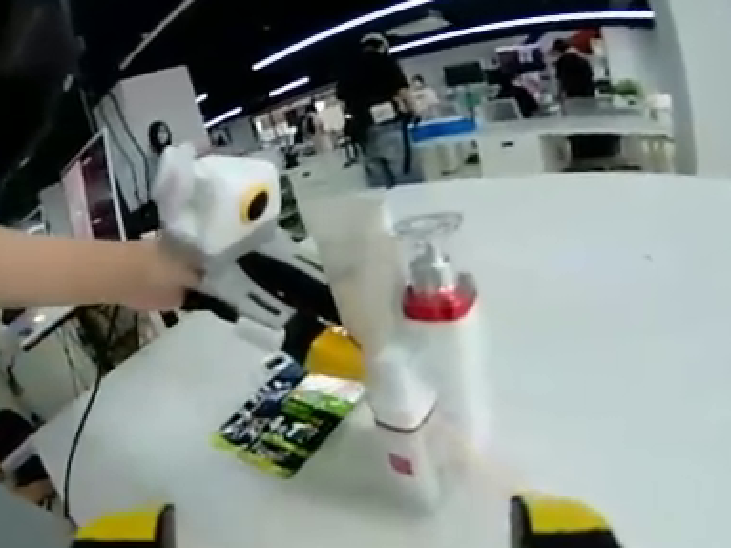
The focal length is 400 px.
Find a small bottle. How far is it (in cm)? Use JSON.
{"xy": [397, 394], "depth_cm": 19.1}
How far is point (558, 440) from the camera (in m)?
0.245
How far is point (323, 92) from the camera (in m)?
4.514
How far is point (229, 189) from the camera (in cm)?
22.5
